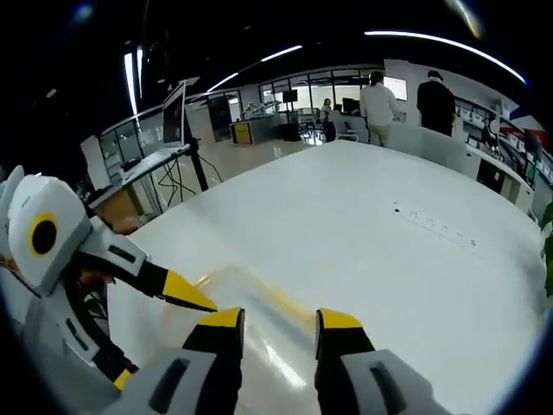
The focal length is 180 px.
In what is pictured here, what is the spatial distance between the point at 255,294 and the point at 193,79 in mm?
5107

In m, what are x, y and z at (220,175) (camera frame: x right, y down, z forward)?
(-0.869, -0.712, 2.663)

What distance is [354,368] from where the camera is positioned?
5.2cm

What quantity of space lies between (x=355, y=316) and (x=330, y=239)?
0.14 m

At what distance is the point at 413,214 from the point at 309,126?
4727 millimetres

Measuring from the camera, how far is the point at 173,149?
1.773 feet

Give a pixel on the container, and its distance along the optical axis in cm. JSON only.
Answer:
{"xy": [251, 298], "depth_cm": 22.3}

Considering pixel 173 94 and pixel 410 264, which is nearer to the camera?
pixel 410 264

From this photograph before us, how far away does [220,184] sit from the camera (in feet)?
1.89

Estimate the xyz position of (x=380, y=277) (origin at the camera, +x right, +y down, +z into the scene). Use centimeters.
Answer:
(14.5, 7.9, 21.7)

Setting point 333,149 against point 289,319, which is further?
point 333,149

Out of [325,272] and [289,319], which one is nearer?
[289,319]

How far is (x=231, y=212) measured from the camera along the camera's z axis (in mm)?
411

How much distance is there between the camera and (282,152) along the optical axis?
3.30 m

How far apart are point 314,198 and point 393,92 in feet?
8.85

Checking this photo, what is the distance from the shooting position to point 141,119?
3465 millimetres

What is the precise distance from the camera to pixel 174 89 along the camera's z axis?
1.594 feet

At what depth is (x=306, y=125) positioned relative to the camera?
4252mm
